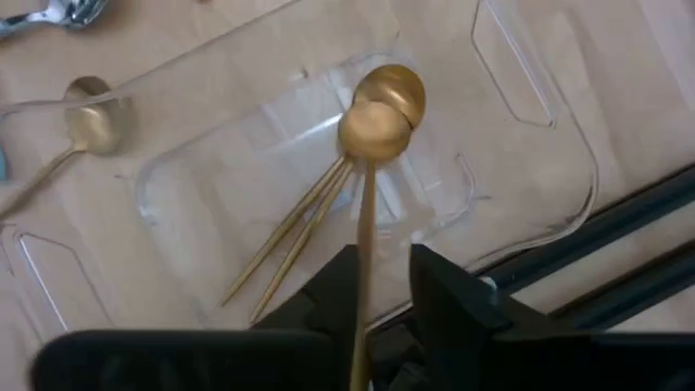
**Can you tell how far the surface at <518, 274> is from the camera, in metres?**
Around 0.251 metres

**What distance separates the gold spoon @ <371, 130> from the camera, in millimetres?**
Around 239 millimetres

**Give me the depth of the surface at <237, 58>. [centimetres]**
Around 25.9 centimetres

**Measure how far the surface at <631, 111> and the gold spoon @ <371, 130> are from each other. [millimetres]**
Around 223 millimetres

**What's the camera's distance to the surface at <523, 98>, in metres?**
Around 0.278 metres

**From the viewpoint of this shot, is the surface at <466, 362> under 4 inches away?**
Yes

